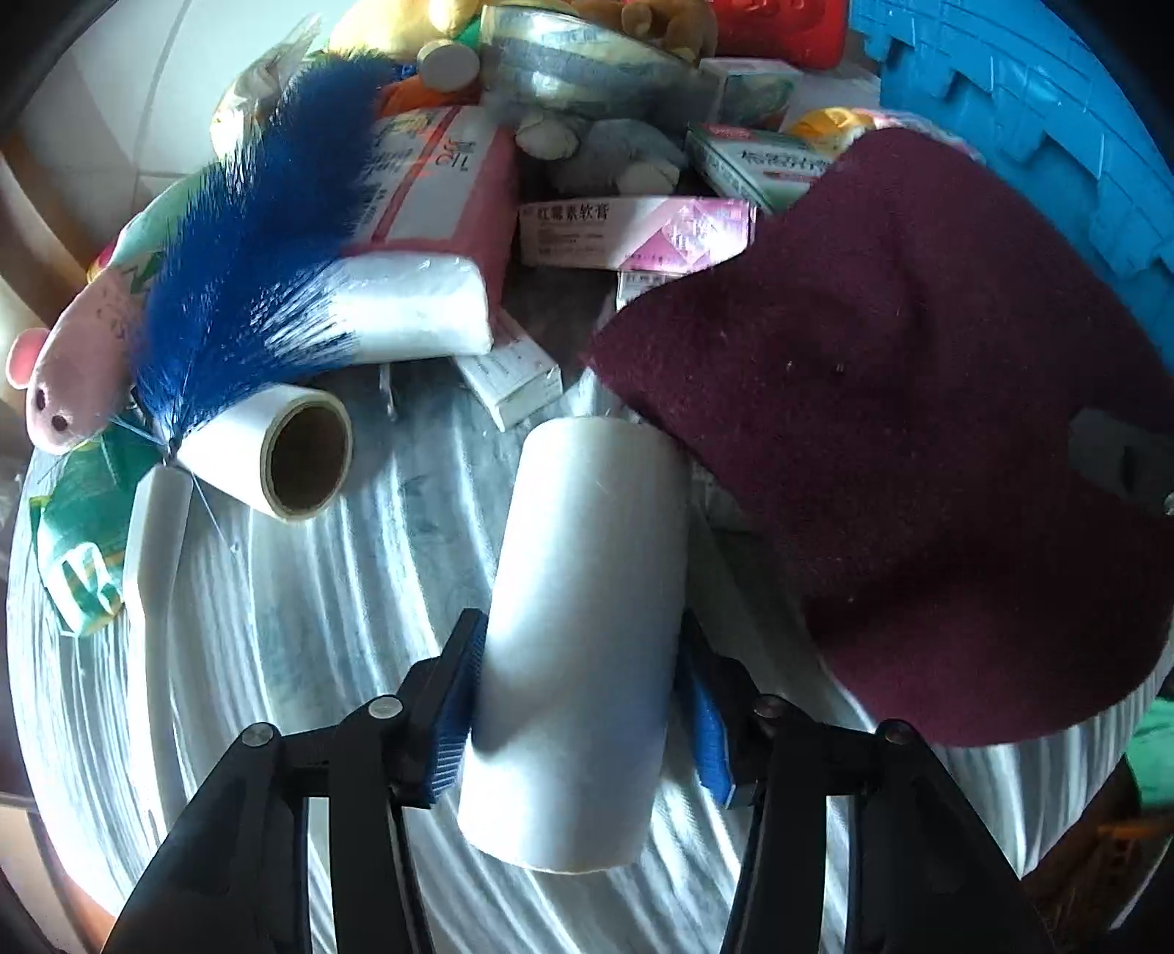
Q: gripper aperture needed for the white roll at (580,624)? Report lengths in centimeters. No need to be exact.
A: Approximately 4 centimeters.
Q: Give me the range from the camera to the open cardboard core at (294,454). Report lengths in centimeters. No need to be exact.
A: 15 centimeters.
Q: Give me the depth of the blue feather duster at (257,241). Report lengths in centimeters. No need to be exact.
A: The camera is 9 centimeters from the blue feather duster at (257,241).
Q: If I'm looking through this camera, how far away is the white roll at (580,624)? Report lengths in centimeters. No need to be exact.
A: Close to 9 centimeters.
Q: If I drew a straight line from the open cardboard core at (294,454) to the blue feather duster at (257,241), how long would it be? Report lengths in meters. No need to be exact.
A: Close to 0.08 meters.
